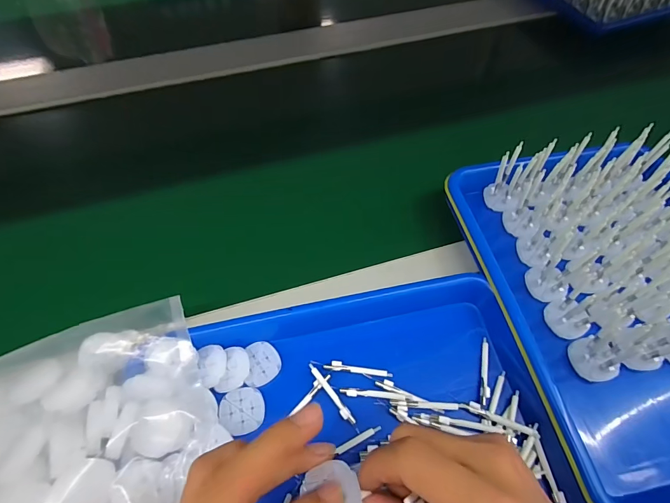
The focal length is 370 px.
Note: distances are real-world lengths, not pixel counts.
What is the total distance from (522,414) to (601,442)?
56 mm

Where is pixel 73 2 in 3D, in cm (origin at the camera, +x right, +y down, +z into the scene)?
(-60.2, -57.5, 90.0)

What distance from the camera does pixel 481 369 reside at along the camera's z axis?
31.1 cm

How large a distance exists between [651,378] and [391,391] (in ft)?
0.714

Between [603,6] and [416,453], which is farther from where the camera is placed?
[603,6]

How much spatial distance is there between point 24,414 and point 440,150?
0.636 meters

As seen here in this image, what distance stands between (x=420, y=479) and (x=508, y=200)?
1.011 feet

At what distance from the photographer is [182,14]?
1000 mm

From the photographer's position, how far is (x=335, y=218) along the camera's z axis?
0.790 metres

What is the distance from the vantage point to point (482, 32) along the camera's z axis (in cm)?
60.9

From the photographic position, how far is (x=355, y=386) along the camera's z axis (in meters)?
0.310

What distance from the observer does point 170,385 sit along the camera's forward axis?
0.962ft

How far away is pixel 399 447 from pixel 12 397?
11.37 inches

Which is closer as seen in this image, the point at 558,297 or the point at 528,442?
the point at 528,442

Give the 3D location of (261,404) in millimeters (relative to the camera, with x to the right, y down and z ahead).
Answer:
(-60, 127, 309)

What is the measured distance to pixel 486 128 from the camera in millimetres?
592

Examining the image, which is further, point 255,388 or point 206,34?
point 206,34

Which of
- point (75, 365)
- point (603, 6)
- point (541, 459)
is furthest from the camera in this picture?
point (603, 6)

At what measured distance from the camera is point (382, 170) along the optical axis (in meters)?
0.729

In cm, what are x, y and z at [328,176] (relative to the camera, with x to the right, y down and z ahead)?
(-1.0, -15.5, 77.7)

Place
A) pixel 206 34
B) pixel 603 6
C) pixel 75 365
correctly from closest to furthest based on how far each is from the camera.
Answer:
pixel 75 365, pixel 603 6, pixel 206 34

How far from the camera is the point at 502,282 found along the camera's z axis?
1.064ft

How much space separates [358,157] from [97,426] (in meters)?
0.612
